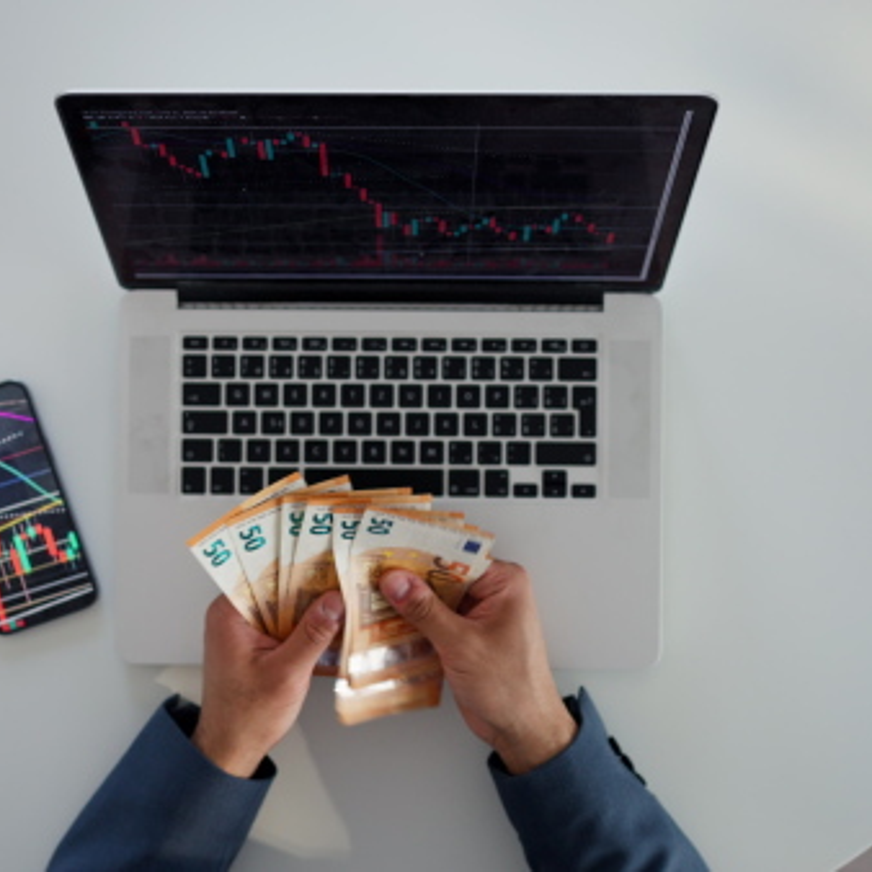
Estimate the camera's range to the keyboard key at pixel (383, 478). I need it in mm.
roughly 934 mm
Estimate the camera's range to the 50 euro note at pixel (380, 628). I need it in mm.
roughly 922 mm
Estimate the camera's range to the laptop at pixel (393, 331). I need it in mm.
roughly 940 mm
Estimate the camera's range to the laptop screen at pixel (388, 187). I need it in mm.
roughly 859 mm
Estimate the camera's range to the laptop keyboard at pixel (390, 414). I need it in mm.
roughly 937 mm
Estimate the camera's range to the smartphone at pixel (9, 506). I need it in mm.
roughly 947 mm
